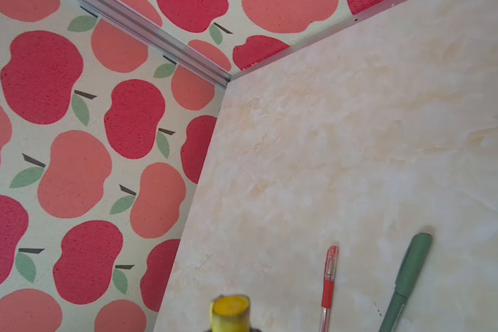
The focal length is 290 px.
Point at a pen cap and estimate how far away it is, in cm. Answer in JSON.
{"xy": [420, 243], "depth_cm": 27.0}
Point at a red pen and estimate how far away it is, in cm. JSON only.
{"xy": [329, 273], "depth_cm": 34.2}
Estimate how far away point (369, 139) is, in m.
0.361
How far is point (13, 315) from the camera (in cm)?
60.9
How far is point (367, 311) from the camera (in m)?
0.299
